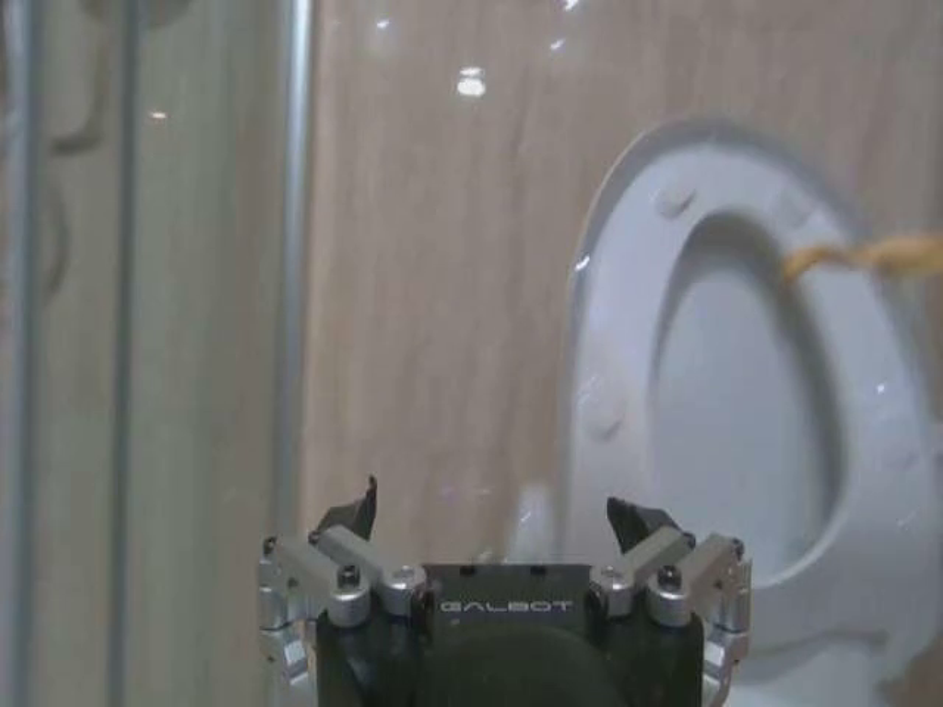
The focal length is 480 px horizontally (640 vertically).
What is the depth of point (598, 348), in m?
0.498
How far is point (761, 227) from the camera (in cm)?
53.5
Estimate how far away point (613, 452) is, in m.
0.477
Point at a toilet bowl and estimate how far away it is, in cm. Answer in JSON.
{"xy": [738, 401], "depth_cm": 54.5}
